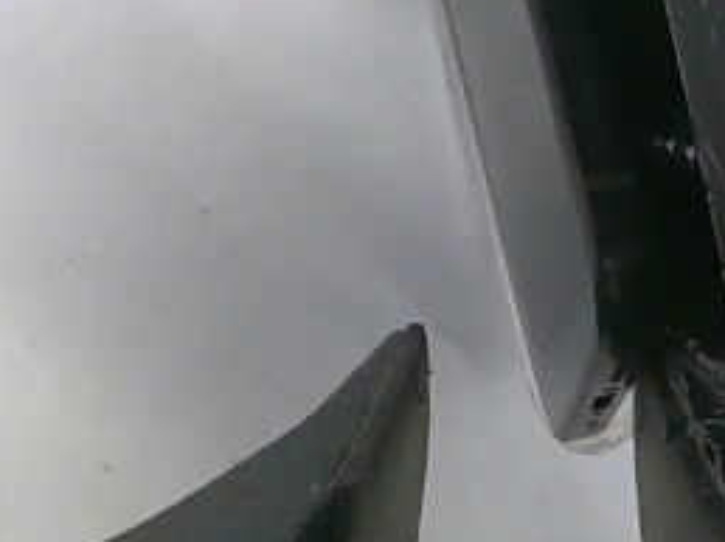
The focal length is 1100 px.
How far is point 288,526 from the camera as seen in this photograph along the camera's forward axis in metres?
0.085

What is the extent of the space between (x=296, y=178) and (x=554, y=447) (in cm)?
6.9

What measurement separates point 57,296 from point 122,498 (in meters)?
0.038

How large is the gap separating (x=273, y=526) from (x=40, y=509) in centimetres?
12.4

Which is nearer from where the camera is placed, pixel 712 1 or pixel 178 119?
pixel 712 1

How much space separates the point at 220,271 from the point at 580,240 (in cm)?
9.3

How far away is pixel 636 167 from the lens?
4.87 inches

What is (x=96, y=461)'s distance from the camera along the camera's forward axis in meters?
0.199

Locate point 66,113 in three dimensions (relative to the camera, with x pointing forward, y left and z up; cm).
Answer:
(21.6, 5.5, 3.0)

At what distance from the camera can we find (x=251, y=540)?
0.271ft

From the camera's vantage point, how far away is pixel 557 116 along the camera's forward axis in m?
0.128

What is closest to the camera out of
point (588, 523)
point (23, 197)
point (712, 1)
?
point (712, 1)

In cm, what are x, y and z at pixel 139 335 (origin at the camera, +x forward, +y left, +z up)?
(20.4, 3.9, -1.1)

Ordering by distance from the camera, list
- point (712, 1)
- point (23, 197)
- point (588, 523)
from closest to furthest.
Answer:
point (712, 1), point (588, 523), point (23, 197)

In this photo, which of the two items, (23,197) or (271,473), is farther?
(23,197)

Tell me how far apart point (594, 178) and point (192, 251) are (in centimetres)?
10.0

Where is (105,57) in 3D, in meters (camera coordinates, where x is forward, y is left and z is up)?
(0.219, 0.048, 0.041)

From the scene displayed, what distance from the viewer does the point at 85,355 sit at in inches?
8.03

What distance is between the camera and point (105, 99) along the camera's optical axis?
216 mm

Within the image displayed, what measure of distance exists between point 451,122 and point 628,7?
0.088 metres

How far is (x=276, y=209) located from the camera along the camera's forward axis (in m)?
0.209

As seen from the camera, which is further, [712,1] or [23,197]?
[23,197]

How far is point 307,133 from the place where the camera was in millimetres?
212
